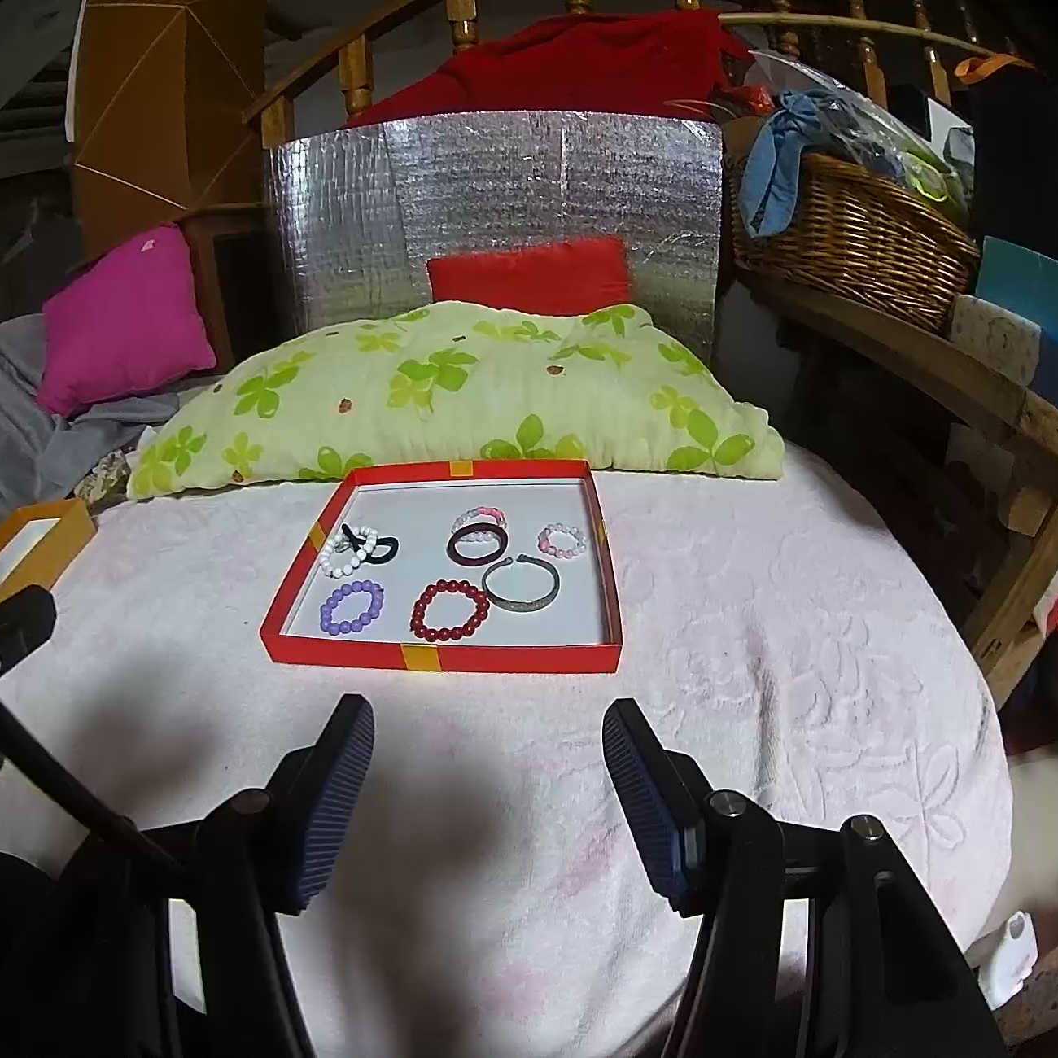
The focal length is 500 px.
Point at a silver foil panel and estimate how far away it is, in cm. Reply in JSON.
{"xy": [492, 179], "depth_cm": 80.8}
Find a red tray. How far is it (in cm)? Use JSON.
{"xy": [442, 655], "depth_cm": 34.0}
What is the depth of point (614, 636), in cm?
35.4
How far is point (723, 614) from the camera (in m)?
0.387
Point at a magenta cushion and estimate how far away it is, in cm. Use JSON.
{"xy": [124, 318], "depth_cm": 67.2}
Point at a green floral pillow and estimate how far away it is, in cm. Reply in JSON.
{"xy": [460, 400], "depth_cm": 55.9}
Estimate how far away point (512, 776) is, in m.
0.288
